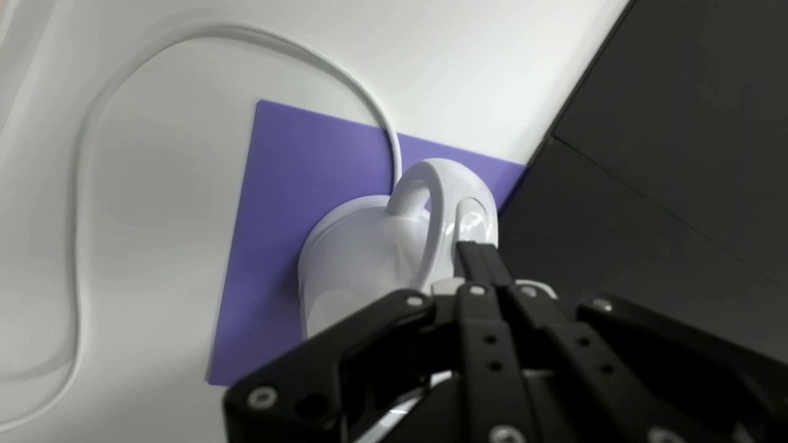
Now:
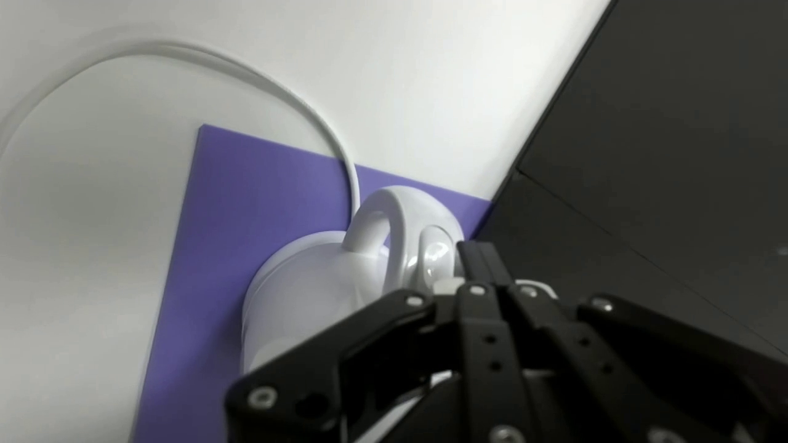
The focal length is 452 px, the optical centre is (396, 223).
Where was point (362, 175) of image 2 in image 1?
[404, 142]
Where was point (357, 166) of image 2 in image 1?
[399, 134]
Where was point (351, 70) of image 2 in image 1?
[394, 44]
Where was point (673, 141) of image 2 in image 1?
[712, 103]
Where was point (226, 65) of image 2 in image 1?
[280, 44]
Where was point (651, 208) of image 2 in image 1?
[687, 171]
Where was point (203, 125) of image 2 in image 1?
[260, 101]
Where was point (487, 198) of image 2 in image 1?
[523, 162]
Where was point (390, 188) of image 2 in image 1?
[430, 161]
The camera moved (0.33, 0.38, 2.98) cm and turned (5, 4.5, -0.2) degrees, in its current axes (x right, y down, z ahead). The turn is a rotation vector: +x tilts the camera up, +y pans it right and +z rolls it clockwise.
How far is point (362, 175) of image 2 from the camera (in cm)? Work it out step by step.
In image 1: (404, 142)
Lens distortion: small
With the camera's turn undone = (404, 142) rotated by (-5, -4.5, 0.2) degrees = (369, 182)
Parallax in x = 369 - 362 = 7 px, too small to triangulate
Depth ≈ 34.3 cm
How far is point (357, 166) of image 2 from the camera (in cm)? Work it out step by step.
In image 1: (399, 134)
Lens distortion: small
With the camera's turn undone = (399, 134) rotated by (-5, -4.5, 0.2) degrees = (364, 174)
Parallax in y = 174 - 166 = 8 px, too small to triangulate
Depth ≈ 34.1 cm
